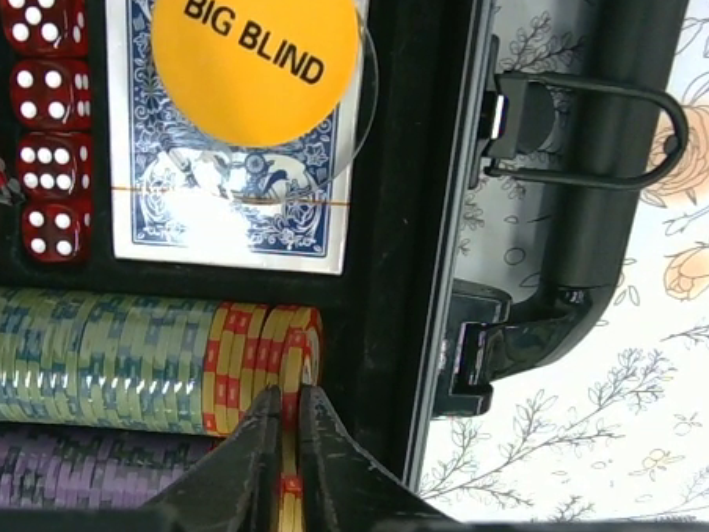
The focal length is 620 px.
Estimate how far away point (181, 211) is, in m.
0.168
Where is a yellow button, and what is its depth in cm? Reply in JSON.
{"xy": [254, 22], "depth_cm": 13.9}
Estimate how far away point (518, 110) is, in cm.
13.5
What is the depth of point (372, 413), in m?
0.172
